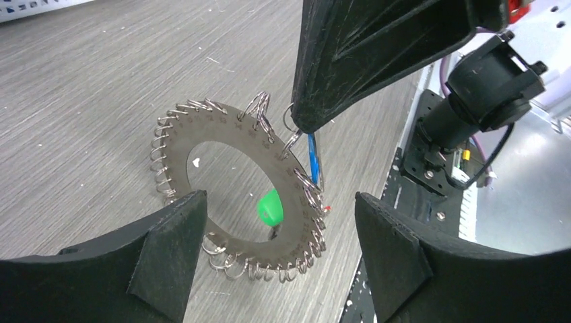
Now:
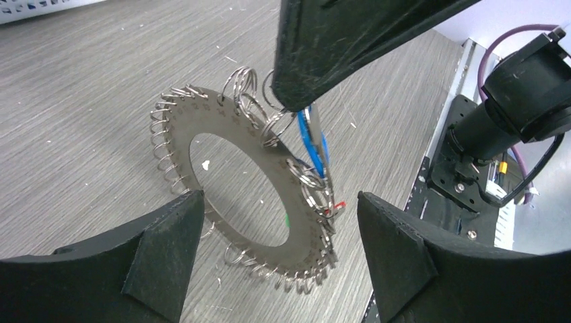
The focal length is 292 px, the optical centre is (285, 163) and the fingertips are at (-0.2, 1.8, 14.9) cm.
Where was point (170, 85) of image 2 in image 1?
[156, 87]
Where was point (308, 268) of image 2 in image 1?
[292, 259]
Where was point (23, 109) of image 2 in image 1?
[11, 113]
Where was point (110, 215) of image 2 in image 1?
[108, 214]
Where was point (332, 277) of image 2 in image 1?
[320, 260]
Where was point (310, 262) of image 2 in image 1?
[296, 254]
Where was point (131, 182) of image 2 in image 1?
[126, 181]
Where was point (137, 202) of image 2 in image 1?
[133, 200]
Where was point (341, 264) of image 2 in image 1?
[327, 248]
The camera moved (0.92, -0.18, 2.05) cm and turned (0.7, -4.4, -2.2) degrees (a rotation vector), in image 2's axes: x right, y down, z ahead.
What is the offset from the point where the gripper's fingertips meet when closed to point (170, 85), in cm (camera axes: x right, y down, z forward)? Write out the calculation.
In image 1: (156, 87)
Lens distortion: small
Corrected for the turn = (156, 87) rotated by (-0.7, 4.4, 2.2) degrees = (185, 89)
Parallax in x = 185 - 170 = 15 px
Pixels from centre = 185 - 285 = -100 px
Depth = (focal length * move right - pixels from centre * move ahead) / parallax = (292 * 0.92 - (-100) * 2.05) / 15 = (268.64 - (-205)) / 15 = 473.64 / 15 = 31.6 cm
Right of the camera = (x - centre x) * depth / focal length = (170 - 285) * 31.6 / 292 = -12.4 cm
Down from the camera = (y - centre y) * depth / focal length = (85 - 163) * 31.6 / 292 = -8.4 cm
Offset = (right, down, depth) - fingertips = (-12.4, -8.4, 31.6) - (-0.2, 1.8, 14.9) = (-12.2, -10.2, 16.7) cm
Would the fingertips close on that exact spot? no
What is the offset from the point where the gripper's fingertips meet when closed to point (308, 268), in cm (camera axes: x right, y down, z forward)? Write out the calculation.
In image 1: (292, 259)
Lens distortion: small
Corrected for the turn = (292, 259) rotated by (-0.7, 4.4, 2.2) degrees = (311, 264)
Parallax in y = 264 - 268 = -4 px, too small to triangulate
Estimated depth ≈ 17.0 cm
Right of the camera = (x - centre x) * depth / focal length = (308 - 285) * 17.0 / 292 = 1.3 cm
Down from the camera = (y - centre y) * depth / focal length = (268 - 163) * 17.0 / 292 = 6.1 cm
Offset = (right, down, depth) - fingertips = (1.3, 6.1, 17.0) - (-0.2, 1.8, 14.9) = (1.5, 4.3, 2.1) cm
Would the fingertips close on that exact spot? no
